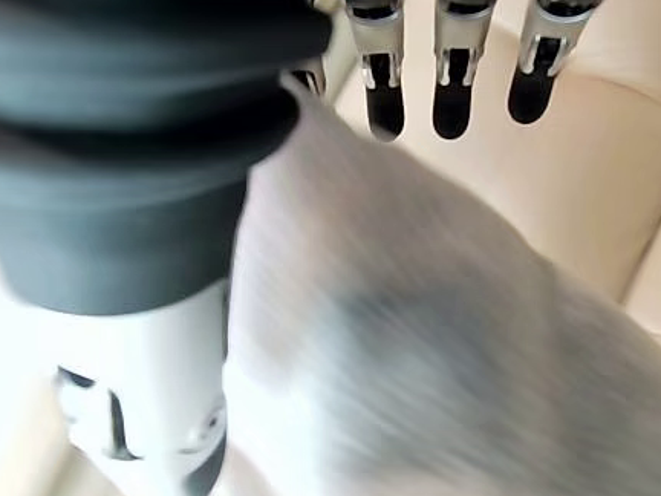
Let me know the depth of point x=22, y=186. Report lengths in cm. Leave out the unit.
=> 4.9
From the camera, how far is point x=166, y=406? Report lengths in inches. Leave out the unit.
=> 2.9
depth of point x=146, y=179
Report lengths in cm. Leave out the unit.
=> 5.1
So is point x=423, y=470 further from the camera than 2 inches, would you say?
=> yes
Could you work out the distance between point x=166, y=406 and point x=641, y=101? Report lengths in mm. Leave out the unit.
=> 594
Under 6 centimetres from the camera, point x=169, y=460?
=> no
